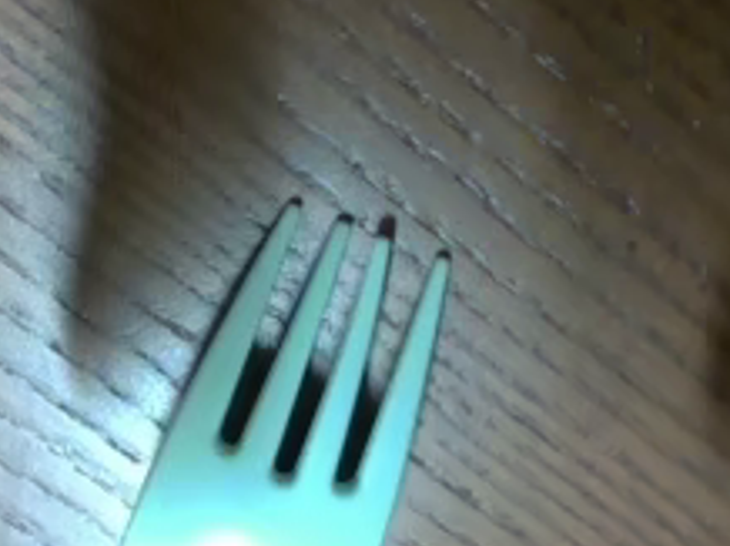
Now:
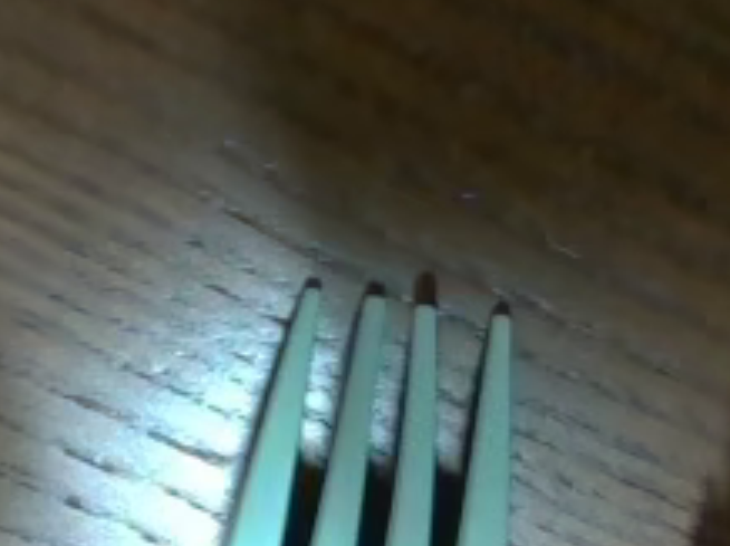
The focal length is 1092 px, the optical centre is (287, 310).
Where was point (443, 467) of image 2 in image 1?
[369, 377]
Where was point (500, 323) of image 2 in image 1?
[441, 265]
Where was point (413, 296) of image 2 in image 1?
[376, 228]
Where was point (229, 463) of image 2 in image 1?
[193, 340]
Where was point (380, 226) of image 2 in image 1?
[360, 164]
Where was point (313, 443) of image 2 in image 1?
[268, 334]
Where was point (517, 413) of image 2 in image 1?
[440, 343]
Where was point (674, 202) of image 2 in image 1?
[599, 194]
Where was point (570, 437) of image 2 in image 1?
[479, 372]
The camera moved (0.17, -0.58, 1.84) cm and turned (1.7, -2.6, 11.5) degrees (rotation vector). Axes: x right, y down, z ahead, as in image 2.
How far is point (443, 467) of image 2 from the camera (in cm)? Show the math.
In image 1: (369, 377)
Lens distortion: small
Corrected for the turn = (369, 377) rotated by (-1.7, 2.6, -11.5) degrees = (434, 387)
Disparity in y = 387 − 467 = -80 px
Pixels from centre = 387 − 310 = 77 px
Depth = (focal length × move down − pixels from centre × move ahead) ÷ disparity = (1092 × (-0.58) − 77 × 1.84) ÷ (-80) = (-633.36 − 141.68) ÷ (-80) = -775.04 ÷ (-80) = 9.7 cm
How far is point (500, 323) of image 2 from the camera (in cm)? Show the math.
In image 1: (441, 265)
Lens distortion: small
Corrected for the turn = (441, 265) rotated by (-1.7, 2.6, -11.5) degrees = (482, 262)
Disparity in y = 262 − 323 = -61 px
Pixels from centre = 262 − 310 = -48 px
Depth = (focal length × move down − pixels from centre × move ahead) ÷ disparity = (1092 × (-0.58) − (-48) × 1.84) ÷ (-61) = (-633.36 − (-88.32)) ÷ (-61) = -545.04 ÷ (-61) = 8.9 cm
